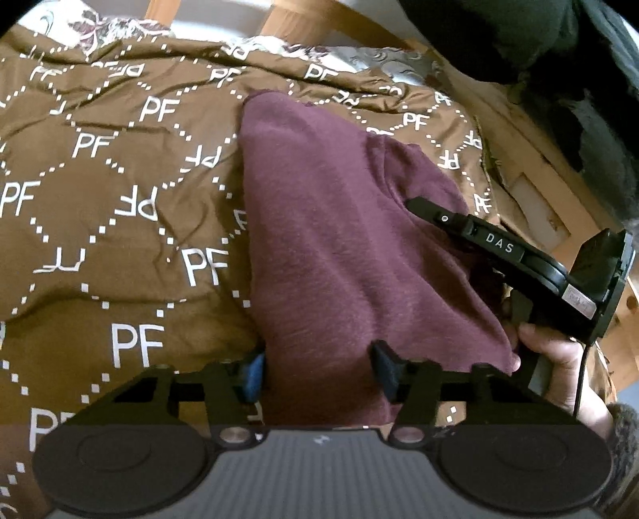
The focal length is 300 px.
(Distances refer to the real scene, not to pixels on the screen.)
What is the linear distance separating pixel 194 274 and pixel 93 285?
2.59 inches

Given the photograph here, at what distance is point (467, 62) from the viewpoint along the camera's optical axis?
0.974 ft

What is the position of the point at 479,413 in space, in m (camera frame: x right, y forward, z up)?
(0.040, 0.063, -0.035)

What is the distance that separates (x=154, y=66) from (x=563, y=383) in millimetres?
456

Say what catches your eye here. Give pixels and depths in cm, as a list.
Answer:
- brown quilt (119, 180): 16.5 cm
- maroon garment (340, 239): 16.3 cm

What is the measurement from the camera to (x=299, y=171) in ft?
0.601

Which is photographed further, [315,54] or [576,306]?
[315,54]

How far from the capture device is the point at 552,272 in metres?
0.156

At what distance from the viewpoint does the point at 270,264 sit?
152 mm

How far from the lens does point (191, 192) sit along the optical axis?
19.9 cm

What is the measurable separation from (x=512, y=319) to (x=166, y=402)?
243 mm

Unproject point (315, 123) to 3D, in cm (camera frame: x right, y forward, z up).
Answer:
(-0.6, 22.3, 12.7)

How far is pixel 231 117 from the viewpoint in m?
0.231

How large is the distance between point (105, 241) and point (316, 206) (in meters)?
0.134

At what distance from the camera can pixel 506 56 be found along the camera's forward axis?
25.0 centimetres

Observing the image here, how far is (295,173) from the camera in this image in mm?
181

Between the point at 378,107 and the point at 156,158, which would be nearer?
the point at 156,158

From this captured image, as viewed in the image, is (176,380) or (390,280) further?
(390,280)
